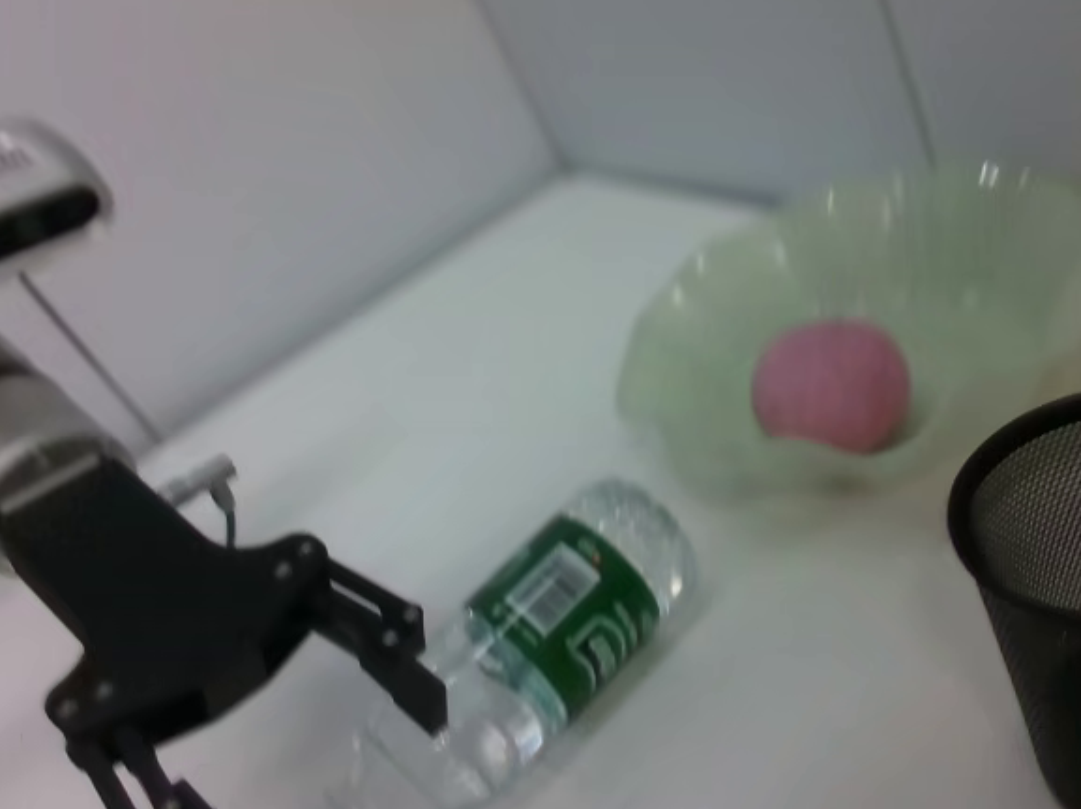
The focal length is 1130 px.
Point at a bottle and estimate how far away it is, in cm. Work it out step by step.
Location: (577, 602)
Endpoints: (456, 617), (568, 723)
Size in the image = sqrt((568 - 456)^2 + (723 - 617)^2) = 154 px
Real size: about 5.7 cm
Depth = focal length * real size / size in the image = 1130 * 5.7 / 154 = 41.8 cm
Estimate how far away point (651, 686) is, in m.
0.44
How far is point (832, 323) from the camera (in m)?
0.48
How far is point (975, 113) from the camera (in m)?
0.53
